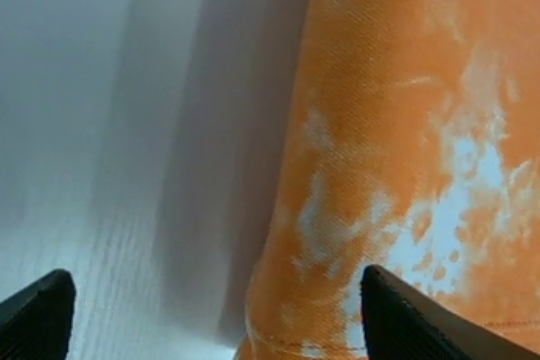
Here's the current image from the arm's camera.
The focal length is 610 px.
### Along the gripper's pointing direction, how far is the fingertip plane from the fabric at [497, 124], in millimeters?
Close to 61 millimeters.

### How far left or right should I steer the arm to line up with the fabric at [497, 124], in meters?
Around 0.090 meters right.

